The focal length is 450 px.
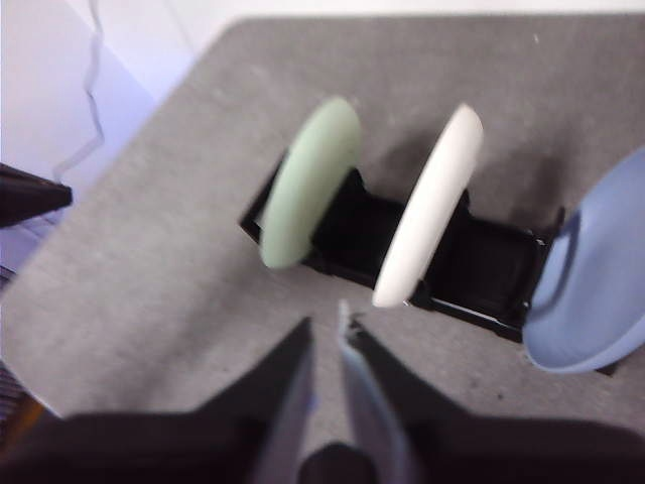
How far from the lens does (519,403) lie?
1.326 ft

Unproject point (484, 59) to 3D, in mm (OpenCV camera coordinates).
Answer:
(212, -250, 632)

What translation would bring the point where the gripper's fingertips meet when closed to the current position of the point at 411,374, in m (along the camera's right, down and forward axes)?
(0.017, 0.003, -0.037)

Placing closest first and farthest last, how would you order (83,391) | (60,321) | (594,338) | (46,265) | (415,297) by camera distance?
(594,338), (415,297), (83,391), (60,321), (46,265)

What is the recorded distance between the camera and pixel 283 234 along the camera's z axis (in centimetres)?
43.9

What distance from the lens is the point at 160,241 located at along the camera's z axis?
0.689 m

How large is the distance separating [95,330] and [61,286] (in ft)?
0.425

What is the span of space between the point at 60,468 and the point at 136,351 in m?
0.598

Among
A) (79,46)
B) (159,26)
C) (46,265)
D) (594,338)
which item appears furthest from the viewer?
(79,46)

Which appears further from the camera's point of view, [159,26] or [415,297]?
[159,26]

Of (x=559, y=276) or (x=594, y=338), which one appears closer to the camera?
(x=594, y=338)

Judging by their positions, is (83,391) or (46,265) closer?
(83,391)

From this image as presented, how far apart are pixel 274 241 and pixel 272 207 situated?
0.037 m

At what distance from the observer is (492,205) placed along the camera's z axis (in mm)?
511

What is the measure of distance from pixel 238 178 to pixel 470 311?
16.16 inches

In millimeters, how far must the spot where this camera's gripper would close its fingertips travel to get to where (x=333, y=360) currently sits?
364

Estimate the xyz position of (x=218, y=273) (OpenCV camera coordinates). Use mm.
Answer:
(-152, 45, 612)

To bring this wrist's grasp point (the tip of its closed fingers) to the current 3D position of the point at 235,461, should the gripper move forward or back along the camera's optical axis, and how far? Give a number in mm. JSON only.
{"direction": "back", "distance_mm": 80}

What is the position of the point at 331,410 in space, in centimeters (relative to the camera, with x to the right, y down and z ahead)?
(0.0, 17.1, 45.6)

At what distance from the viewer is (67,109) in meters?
1.190

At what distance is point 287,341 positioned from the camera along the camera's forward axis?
112 millimetres

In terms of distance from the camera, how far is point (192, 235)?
0.669 meters

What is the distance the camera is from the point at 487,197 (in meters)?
0.519

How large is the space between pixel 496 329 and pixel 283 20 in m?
0.730

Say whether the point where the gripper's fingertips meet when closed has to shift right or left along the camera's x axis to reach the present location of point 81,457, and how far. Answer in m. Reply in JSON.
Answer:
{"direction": "left", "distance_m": 0.028}

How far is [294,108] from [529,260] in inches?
17.63

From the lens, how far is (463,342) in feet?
1.471
